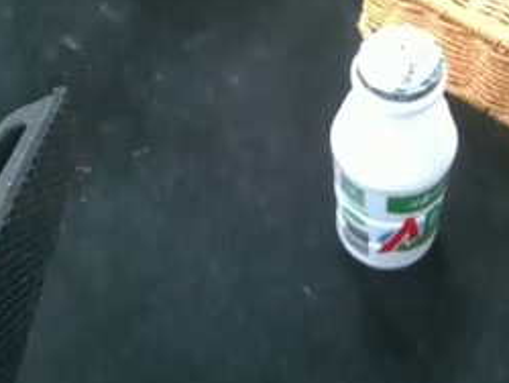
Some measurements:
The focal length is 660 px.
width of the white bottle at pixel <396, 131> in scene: 1.9 inches
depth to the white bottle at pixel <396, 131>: 9.6 inches
